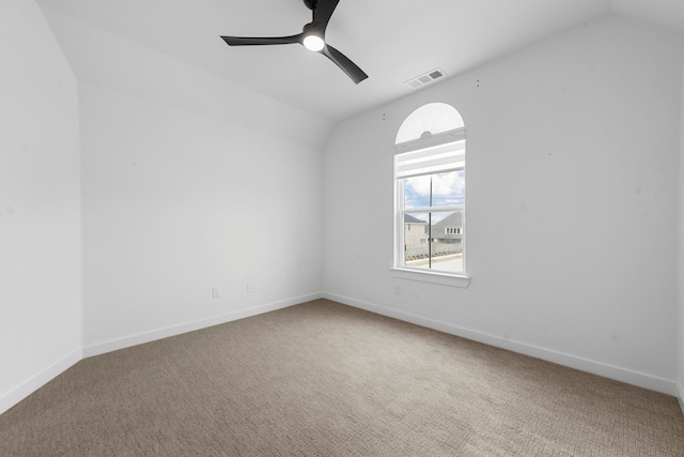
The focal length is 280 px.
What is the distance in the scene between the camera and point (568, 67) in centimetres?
230

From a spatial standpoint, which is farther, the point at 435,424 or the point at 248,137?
the point at 248,137

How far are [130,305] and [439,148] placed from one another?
3678 millimetres

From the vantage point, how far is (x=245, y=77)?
9.85 ft

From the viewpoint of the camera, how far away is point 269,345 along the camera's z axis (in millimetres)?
2809

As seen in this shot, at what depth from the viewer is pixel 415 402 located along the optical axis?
1.87 m

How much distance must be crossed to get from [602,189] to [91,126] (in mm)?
4401

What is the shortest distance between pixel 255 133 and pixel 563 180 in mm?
3445

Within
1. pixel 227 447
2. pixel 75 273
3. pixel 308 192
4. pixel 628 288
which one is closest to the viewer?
pixel 227 447

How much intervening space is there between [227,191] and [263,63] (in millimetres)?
1527

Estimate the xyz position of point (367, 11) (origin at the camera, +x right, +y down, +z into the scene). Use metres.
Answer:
(0.19, -1.62, 2.08)

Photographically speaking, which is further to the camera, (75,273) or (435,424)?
(75,273)

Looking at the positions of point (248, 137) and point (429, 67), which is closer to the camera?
point (429, 67)

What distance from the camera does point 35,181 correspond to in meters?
2.05

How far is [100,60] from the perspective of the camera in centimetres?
243

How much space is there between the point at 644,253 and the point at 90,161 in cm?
460

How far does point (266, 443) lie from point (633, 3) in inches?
141

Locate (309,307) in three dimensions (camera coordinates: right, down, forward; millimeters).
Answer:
(-474, 1150, 4051)

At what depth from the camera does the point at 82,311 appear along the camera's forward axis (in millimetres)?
2520

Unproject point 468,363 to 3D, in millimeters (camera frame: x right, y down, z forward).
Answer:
(1085, 1153, 2387)

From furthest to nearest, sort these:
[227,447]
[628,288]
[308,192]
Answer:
[308,192]
[628,288]
[227,447]

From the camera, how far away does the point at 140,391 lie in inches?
79.1

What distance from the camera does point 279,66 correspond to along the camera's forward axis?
110 inches
